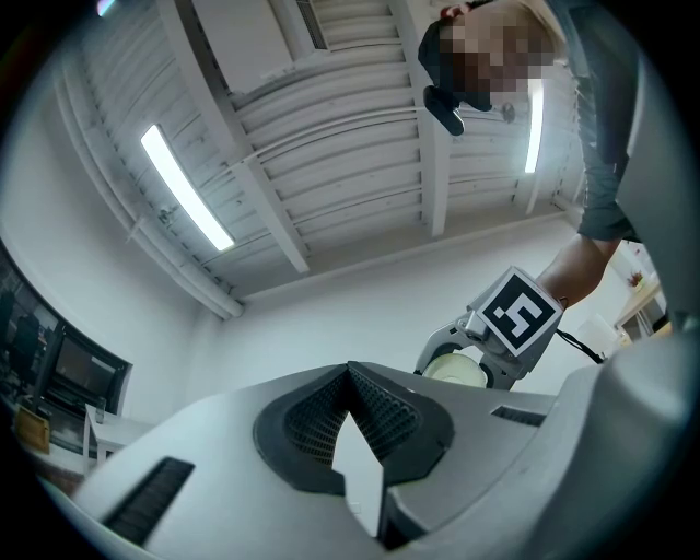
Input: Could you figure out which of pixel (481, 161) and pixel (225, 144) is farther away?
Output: Pixel (481, 161)
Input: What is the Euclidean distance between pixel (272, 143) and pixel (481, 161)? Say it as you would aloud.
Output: Two hundred fifteen centimetres
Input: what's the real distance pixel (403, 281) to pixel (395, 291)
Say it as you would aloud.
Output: Fourteen centimetres
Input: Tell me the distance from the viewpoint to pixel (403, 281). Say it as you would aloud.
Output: One hundred sixty-three centimetres
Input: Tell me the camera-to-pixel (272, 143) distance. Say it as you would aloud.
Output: One hundred eleven centimetres
